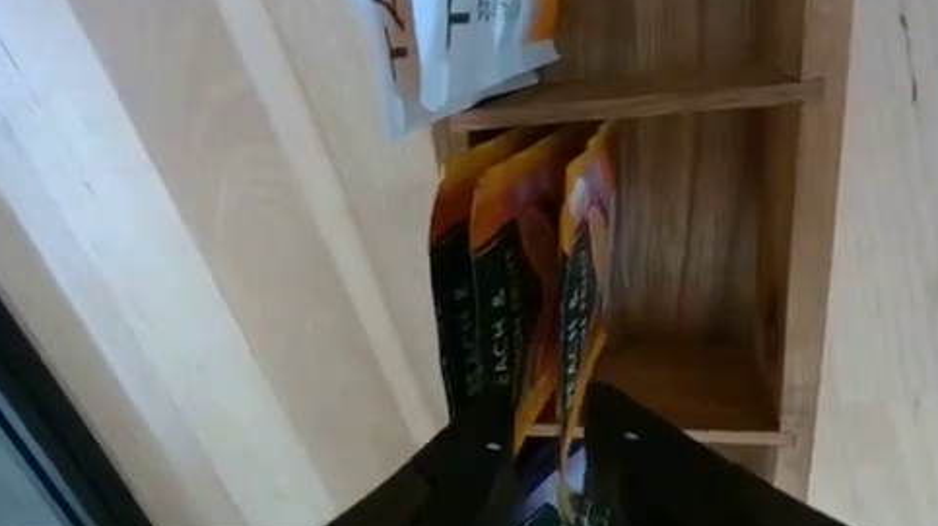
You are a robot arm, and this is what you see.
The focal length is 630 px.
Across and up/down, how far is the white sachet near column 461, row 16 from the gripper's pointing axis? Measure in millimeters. Left 15 mm / up 63 mm
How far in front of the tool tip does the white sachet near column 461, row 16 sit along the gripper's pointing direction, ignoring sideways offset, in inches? 0.2 in
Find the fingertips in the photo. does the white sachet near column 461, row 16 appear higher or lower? Higher
